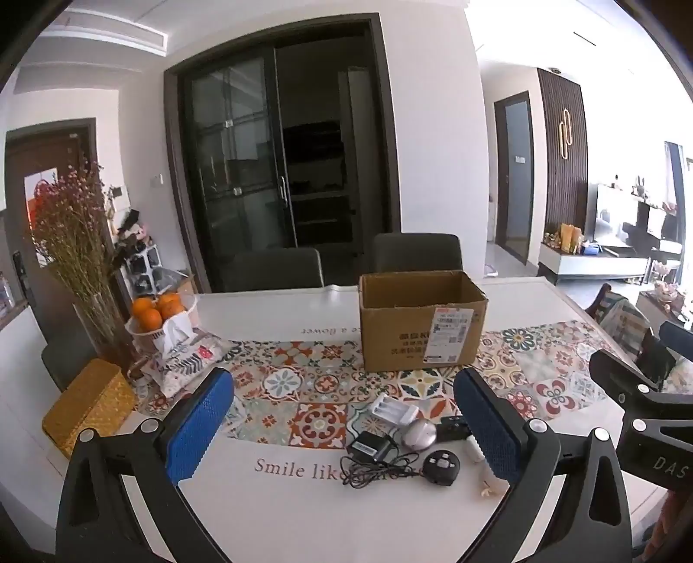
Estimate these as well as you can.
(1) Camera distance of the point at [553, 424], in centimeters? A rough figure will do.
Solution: Approximately 32 cm.
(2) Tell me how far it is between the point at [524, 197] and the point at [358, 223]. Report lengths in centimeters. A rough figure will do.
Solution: Approximately 296 cm.
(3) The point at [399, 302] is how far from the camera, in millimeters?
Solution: Approximately 615 mm.
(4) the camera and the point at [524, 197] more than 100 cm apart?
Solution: Yes.
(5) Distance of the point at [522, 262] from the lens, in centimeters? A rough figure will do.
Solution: Approximately 284 cm.
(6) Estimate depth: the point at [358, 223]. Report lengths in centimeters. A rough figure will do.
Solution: Approximately 189 cm.
